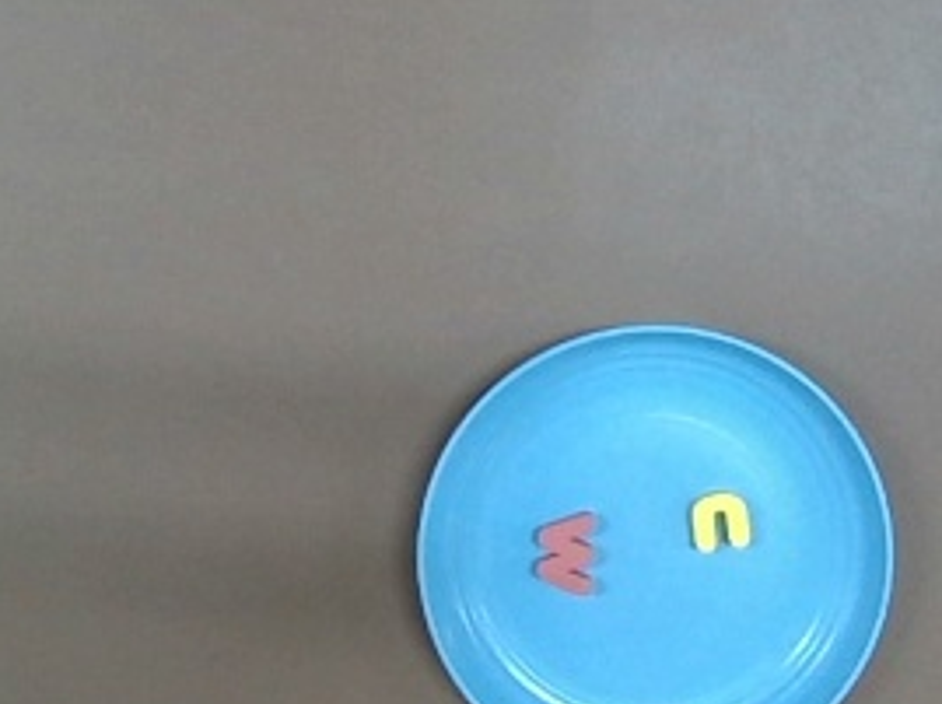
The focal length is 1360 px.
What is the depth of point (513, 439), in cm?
57.2
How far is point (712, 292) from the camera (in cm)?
57.5
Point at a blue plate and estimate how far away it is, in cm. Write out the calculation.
Pixel: (653, 558)
Endpoints: (418, 556), (891, 556)
Apparent span = 891 - 418 = 473 px
Actual span ≈ 19.7 cm
Depth = focal length * actual span / apparent span = 1360 * 19.7 / 473 = 56.6 cm
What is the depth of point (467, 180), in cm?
57.1
